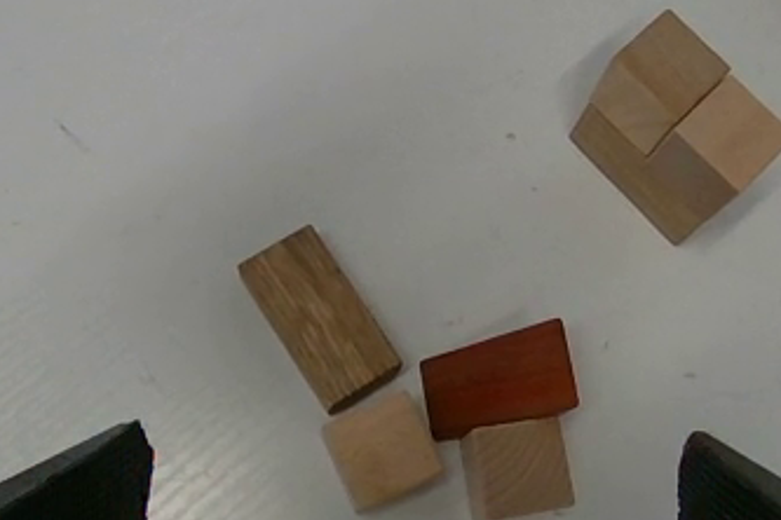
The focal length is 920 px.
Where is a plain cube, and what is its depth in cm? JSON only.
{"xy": [383, 450], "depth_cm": 29.2}
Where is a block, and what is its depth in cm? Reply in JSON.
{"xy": [331, 333], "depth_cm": 31.3}
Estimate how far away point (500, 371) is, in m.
0.307
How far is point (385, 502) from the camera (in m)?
0.316
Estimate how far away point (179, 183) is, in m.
0.332
